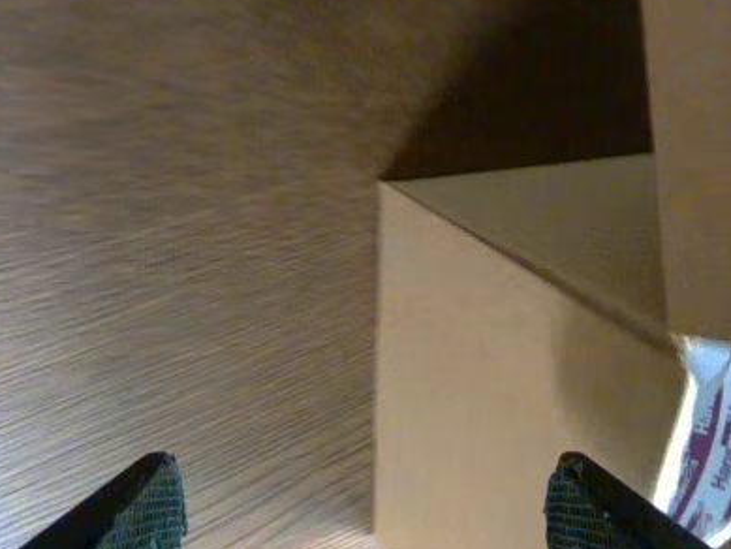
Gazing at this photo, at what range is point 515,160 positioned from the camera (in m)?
0.18

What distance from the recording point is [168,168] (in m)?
0.14

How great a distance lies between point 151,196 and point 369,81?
0.06 m

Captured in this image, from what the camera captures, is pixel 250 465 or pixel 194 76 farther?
pixel 250 465

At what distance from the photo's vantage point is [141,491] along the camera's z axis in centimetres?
8.0

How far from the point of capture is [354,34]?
0.15 metres

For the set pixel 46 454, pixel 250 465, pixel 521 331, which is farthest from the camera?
pixel 250 465

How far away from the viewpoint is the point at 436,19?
0.16 meters

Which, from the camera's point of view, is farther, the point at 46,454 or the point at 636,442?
the point at 46,454

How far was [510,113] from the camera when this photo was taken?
0.575 ft

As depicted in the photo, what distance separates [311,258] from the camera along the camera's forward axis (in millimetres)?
168

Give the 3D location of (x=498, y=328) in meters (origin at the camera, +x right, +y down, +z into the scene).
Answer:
(0.030, 0.012, 0.136)

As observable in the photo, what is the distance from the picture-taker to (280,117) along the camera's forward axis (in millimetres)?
150

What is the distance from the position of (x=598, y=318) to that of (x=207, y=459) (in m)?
0.12

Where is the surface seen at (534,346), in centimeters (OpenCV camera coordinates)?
(3.5, 1.5, 12.7)

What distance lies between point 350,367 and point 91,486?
7.9 cm

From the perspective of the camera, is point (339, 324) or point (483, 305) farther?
point (339, 324)

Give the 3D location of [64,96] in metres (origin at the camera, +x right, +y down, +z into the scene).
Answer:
(-0.064, -0.038, 0.130)

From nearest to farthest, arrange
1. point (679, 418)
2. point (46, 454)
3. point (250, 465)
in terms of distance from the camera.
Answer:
1. point (679, 418)
2. point (46, 454)
3. point (250, 465)

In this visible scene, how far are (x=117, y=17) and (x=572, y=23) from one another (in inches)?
4.75

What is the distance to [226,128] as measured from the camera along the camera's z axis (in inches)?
5.72

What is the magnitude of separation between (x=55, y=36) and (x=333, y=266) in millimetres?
86

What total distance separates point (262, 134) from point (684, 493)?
156 millimetres
